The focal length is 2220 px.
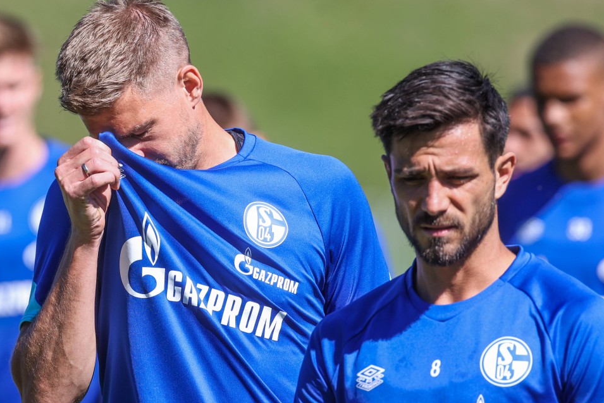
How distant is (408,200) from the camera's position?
6207mm

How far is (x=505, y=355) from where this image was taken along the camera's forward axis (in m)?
5.89

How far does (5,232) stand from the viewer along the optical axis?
11.4m

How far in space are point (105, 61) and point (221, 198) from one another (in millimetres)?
595

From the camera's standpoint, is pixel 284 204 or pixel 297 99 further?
pixel 297 99

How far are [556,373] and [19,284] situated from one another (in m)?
5.88

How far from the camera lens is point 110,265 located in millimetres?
6712

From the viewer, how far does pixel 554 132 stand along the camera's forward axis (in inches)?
442

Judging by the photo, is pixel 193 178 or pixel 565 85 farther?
pixel 565 85

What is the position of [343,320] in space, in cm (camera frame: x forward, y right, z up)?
(634, 12, -34)

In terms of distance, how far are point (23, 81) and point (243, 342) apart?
17.6 feet

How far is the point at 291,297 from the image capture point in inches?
262

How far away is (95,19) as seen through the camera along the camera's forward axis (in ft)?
21.7

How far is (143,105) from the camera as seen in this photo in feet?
21.2

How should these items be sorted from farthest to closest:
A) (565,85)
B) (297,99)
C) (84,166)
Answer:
(297,99) → (565,85) → (84,166)

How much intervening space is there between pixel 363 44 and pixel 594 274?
57.7 meters

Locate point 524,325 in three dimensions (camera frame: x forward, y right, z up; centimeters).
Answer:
(594, 59, -33)

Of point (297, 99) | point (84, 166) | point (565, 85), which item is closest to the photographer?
point (84, 166)

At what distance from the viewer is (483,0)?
71024mm

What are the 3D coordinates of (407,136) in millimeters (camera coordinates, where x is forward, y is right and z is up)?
(6196, 294, 182)

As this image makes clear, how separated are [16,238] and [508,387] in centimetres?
592

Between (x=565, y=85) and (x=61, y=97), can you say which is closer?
(x=61, y=97)

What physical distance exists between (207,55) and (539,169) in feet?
177
